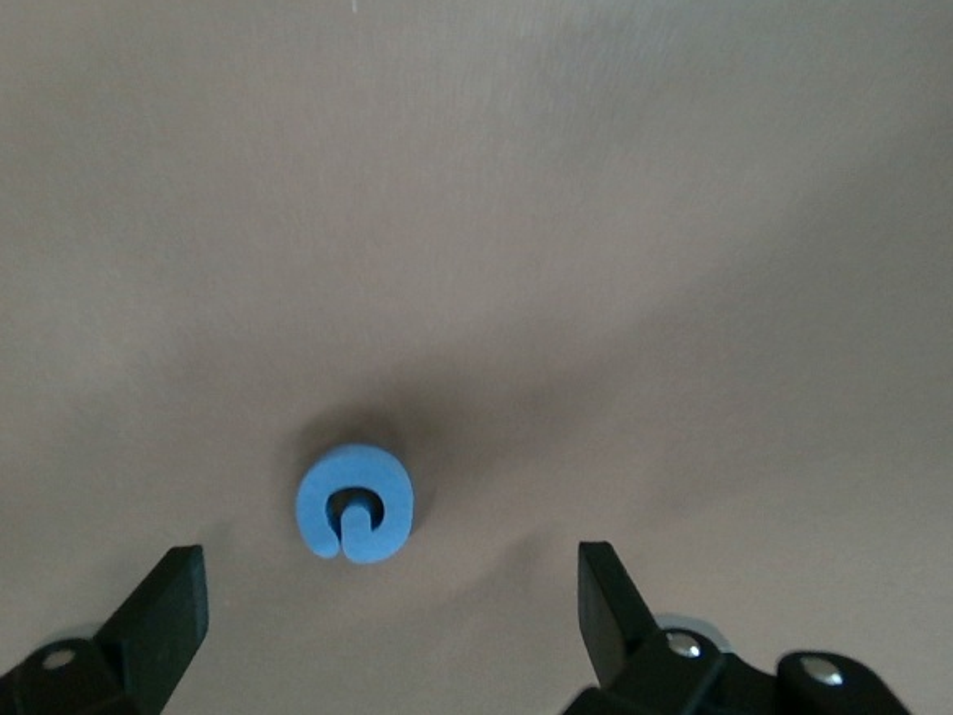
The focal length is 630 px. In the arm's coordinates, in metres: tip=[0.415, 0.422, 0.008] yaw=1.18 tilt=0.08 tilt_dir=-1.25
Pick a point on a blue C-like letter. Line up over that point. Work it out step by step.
Blue C-like letter: at (353, 466)
Going straight down, the gripper lands at: (395, 545)
Gap right in the image ≈ -0.010 m
Gap up in the image ≈ 0.022 m
Image right, in the arm's axes = (cos(yaw), sin(yaw)) = (cos(1.18), sin(1.18)) = (0.381, 0.925)
Image up, in the arm's axes = (-sin(yaw), cos(yaw)) = (-0.925, 0.381)
Move = gap right * image right + gap up * image up = -0.010 * (0.381, 0.925) + 0.022 * (-0.925, 0.381) = (-0.024, -0.001) m
New position = tip + move = (0.415, 0.422) + (-0.024, -0.001) = (0.391, 0.421) m
Distance to move = sqrt((-0.024)^2 + (-0.001)^2) = 0.024 m
Lined up before the move (within 0.02 m)? 0.024 >= 0.02, so no
